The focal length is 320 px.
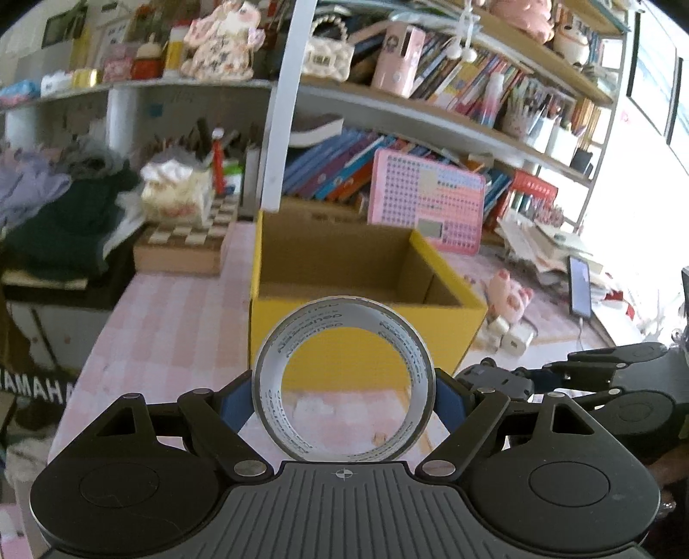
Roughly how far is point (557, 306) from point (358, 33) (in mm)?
774

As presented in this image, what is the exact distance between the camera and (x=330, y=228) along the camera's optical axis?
1.479ft

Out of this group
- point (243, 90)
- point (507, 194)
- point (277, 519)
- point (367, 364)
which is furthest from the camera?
point (507, 194)

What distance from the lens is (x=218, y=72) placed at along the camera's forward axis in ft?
1.519

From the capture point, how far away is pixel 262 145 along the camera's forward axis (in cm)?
66.5

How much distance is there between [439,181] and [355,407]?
1.974 feet

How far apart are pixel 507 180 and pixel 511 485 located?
95.2 centimetres

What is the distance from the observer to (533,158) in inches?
31.97

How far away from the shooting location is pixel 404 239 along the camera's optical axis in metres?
0.484

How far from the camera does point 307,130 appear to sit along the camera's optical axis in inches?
24.38

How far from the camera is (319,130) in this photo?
24.26 inches

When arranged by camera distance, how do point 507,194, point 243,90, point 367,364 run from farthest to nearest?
point 507,194, point 243,90, point 367,364

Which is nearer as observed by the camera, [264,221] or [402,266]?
[264,221]

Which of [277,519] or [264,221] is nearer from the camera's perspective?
[277,519]

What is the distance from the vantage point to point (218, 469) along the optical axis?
0.197 ft

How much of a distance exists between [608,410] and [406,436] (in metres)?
0.106

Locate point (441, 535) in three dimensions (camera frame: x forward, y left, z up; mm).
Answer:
(40, -16, -40)

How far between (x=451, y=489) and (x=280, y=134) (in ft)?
2.117

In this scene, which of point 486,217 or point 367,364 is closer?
point 367,364

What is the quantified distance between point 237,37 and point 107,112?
13.73 inches

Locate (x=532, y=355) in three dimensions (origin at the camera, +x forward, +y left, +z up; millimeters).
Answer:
(466, -312, -99)

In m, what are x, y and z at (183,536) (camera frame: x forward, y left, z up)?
(0.037, 0.027, -0.040)

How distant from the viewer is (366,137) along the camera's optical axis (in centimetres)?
68.6
